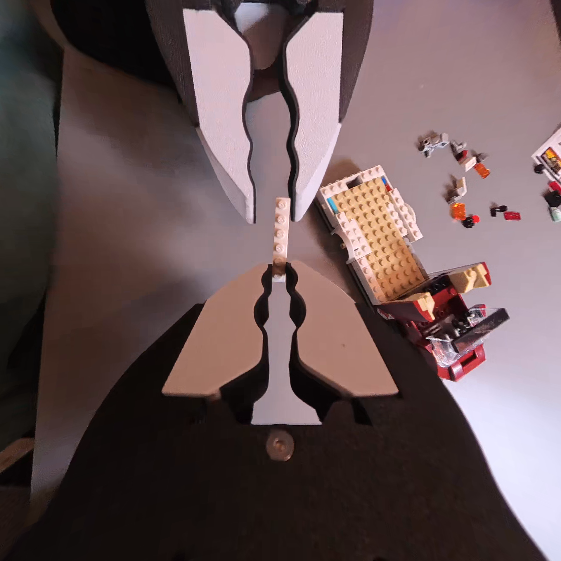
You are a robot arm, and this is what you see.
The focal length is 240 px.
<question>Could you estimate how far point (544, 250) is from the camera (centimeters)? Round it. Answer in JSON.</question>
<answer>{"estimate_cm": 25}</answer>
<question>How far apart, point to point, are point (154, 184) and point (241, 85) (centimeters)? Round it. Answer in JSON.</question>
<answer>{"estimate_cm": 12}</answer>
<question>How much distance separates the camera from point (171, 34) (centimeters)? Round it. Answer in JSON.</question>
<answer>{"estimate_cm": 10}</answer>
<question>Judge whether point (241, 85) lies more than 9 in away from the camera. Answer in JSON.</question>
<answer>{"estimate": false}</answer>
